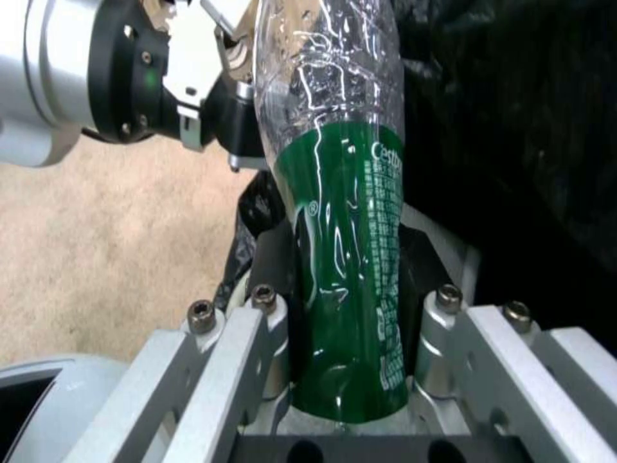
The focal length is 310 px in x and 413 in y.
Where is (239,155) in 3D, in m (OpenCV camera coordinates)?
(-0.042, -0.035, 0.190)

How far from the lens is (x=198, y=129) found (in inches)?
7.58

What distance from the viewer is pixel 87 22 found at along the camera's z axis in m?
0.172

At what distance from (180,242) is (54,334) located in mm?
314

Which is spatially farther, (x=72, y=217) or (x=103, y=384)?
(x=72, y=217)

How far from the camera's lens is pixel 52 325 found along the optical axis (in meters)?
0.734

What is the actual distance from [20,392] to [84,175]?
0.913m

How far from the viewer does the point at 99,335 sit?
689mm

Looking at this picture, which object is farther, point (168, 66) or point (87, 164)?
point (87, 164)

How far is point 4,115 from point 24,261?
97.0 centimetres

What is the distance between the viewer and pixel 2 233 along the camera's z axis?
1.011 metres

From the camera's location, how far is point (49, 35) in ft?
0.554

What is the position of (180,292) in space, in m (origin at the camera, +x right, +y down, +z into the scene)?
(-0.292, 0.102, 0.713)

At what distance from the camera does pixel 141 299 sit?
2.378ft

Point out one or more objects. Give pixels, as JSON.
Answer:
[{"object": "bottle", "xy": [341, 256]}]

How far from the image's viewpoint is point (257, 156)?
7.61 inches

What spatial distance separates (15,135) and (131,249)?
70.0 centimetres

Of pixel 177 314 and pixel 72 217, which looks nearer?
pixel 177 314
